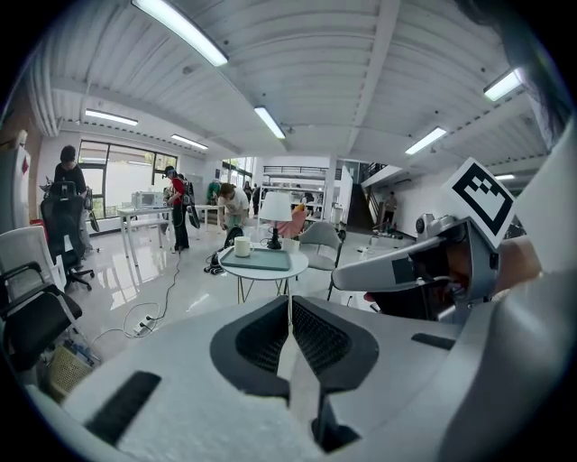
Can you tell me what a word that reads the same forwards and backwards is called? A word that reads the same in both directions is called a palindrome.
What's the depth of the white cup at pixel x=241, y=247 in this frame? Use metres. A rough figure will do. 0.7 m
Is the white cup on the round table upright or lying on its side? The white cup is standing upright.
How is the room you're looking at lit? Brightly, by ceiling tube lights and daylight from windows
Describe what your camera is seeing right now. A wide fisheye view past my gripper shows a bright, white-ceilinged workspace with a small round table holding a tray, a cup and a lamp, plus chairs and several people in the background.
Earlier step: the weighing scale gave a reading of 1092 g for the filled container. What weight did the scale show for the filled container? The scale showed 1092 g for the filled container.
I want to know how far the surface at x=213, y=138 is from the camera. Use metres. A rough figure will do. 3.2 m
